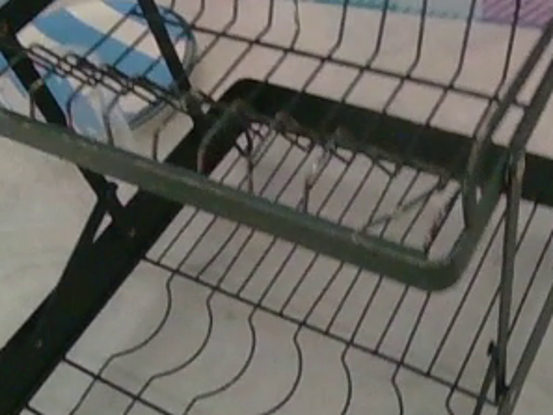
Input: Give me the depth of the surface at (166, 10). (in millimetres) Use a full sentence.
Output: The distance between the lens and the surface at (166, 10) is 727 mm.
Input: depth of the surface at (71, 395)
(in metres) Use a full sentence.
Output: The z-distance from the camera to the surface at (71, 395) is 0.501 m.
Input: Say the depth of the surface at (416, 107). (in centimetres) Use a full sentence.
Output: The depth of the surface at (416, 107) is 61.6 cm.
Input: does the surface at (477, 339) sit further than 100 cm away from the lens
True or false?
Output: false
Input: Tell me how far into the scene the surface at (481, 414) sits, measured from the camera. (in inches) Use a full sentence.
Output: Seen from the camera, the surface at (481, 414) lies at a depth of 17.2 in.
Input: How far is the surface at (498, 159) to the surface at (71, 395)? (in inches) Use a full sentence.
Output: From the surface at (498, 159) to the surface at (71, 395) it is 14.1 in.
